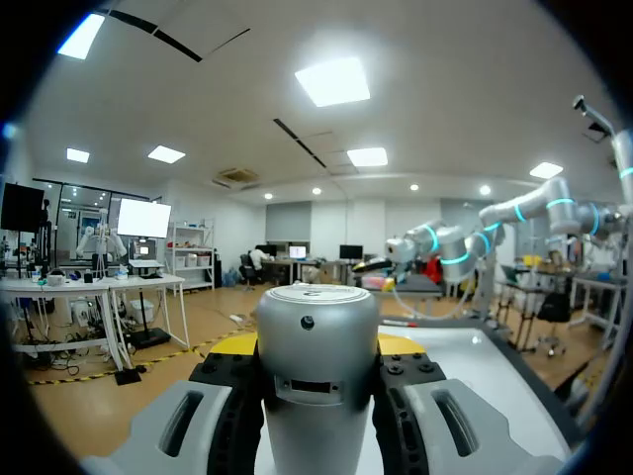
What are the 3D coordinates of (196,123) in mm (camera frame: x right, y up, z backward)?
(-1637, 1588, -2044)

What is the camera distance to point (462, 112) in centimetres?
166.6

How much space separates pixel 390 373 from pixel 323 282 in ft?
12.564

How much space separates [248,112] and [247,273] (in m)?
3.762

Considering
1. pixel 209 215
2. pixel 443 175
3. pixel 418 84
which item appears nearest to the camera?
pixel 418 84

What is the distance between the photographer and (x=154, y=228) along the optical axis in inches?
64.79

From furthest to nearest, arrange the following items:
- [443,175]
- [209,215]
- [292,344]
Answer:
[209,215], [443,175], [292,344]

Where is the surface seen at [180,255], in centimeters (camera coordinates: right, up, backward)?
(-309.5, -24.9, -385.8)

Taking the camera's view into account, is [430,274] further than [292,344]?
Yes

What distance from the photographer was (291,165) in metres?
3.699

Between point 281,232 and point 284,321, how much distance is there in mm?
5779

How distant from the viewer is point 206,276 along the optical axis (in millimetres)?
4487

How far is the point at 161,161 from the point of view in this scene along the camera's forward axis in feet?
9.455

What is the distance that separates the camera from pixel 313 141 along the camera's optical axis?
9.261ft

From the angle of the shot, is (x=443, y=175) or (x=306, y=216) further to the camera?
(x=306, y=216)

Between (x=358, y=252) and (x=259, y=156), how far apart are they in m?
2.864

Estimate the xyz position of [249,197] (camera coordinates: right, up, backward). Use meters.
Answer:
(-1.922, 1.261, -5.303)

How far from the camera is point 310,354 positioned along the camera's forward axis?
6.6cm

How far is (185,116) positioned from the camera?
1.837 m

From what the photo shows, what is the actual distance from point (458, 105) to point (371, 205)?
3.452m

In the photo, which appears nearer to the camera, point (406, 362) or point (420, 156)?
point (406, 362)

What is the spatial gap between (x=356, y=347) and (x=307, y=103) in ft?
8.142

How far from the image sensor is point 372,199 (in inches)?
195.05
